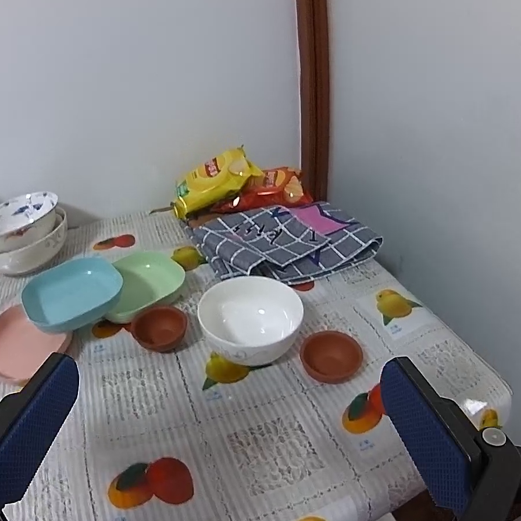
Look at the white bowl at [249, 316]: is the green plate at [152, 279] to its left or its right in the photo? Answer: left
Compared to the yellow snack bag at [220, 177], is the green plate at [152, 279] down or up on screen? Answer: down
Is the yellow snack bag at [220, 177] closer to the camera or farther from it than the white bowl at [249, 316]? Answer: farther
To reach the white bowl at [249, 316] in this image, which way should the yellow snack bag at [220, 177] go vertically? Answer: down
